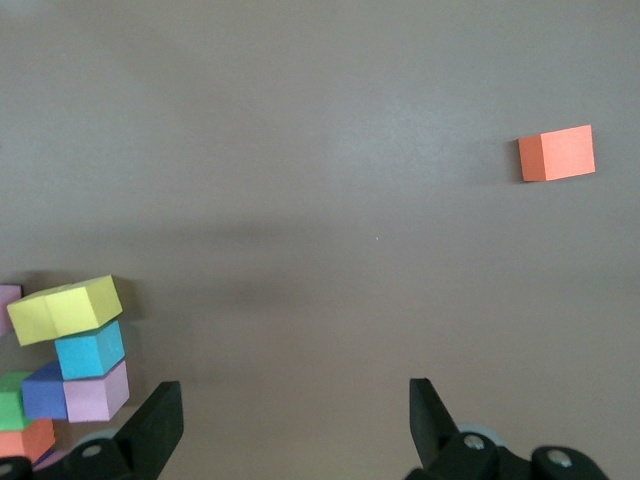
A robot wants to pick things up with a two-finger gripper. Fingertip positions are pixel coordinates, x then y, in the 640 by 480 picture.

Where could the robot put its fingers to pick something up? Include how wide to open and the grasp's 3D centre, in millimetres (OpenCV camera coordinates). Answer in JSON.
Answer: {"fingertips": [[548, 185], [559, 123]], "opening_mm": 80, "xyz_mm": [304, -114, 504]}

